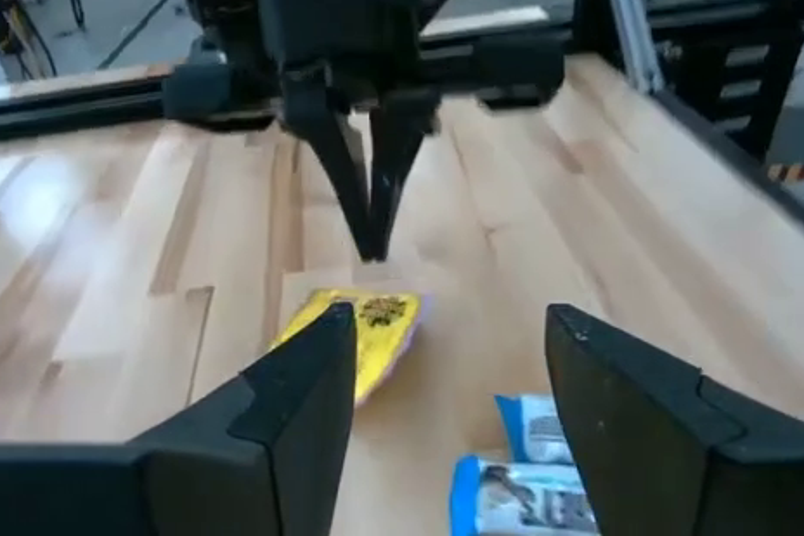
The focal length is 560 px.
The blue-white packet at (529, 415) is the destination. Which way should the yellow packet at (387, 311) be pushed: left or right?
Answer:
right
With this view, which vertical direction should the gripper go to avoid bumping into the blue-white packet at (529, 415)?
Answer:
up
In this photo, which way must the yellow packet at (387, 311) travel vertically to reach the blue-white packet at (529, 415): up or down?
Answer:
down
